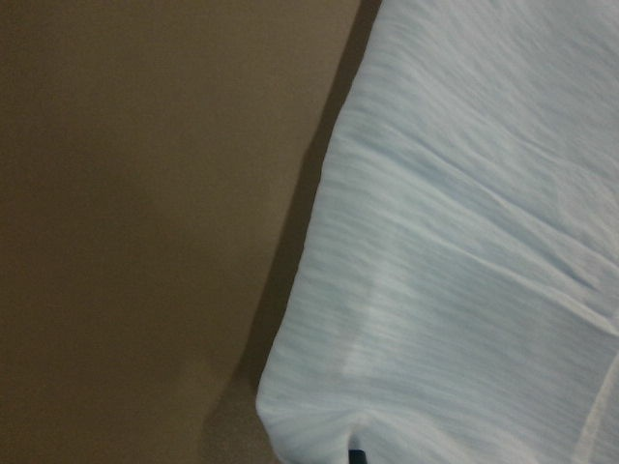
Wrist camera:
What distance is point [203, 163] from the camera at? Measure in cm. Use a full sentence.
Answer:
Point [203, 163] sits 15.3 centimetres from the camera.
Which is the far one, point [535, 306] or point [178, 16]? Use a full sentence.
Answer:
Comparing how far point [535, 306] and point [178, 16] are from the camera, the farther is point [535, 306].
distance point [178, 16] and point [4, 207]
Measure in cm. Use a full sentence.
Answer:
Point [178, 16] and point [4, 207] are 8.2 centimetres apart.
Check: point [0, 228] nearer than 26 centimetres to camera?
Answer:
yes
Give the depth of point [43, 303] relative to the camera. Measure in cm. Use a full sentence.
Answer:
Point [43, 303] appears at a camera distance of 14.1 centimetres.
How far into the scene is point [4, 207], counting from the camera? Measure in cm. Use a full sentence.
Answer:
The image puts point [4, 207] at a depth of 13.7 centimetres.
Checking: how far is point [179, 38] from my camera right now? Measure in cm. Use a full sentence.
Answer:
The camera sees point [179, 38] at a depth of 14.9 centimetres.
